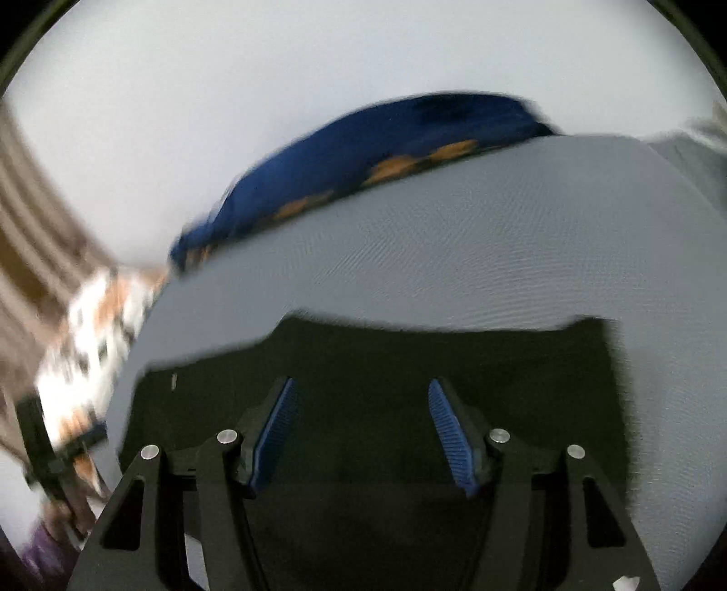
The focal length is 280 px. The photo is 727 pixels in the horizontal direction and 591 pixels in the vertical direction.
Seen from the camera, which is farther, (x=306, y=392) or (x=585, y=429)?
(x=306, y=392)

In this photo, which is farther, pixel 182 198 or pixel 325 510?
pixel 182 198

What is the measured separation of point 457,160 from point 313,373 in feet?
1.027

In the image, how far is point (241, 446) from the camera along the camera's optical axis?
0.070 metres

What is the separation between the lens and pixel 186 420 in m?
0.218

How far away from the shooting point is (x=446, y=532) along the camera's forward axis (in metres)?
0.094

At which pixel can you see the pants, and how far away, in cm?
[363,355], 19.4 cm

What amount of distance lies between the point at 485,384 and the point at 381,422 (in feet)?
0.208

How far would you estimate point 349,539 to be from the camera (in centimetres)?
10.8

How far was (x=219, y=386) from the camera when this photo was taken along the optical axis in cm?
23.5

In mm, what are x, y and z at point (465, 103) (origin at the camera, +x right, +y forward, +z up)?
(140, 285, 275)

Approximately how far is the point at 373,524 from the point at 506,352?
119 millimetres

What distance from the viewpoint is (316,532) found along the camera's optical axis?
11.7 cm

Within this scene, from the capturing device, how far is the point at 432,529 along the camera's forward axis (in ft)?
0.322

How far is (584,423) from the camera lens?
9.6 cm

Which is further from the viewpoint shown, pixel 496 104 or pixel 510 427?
pixel 496 104

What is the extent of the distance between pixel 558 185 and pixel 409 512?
0.968 ft

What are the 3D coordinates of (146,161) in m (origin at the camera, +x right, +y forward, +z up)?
(-0.529, 0.463, 0.359)
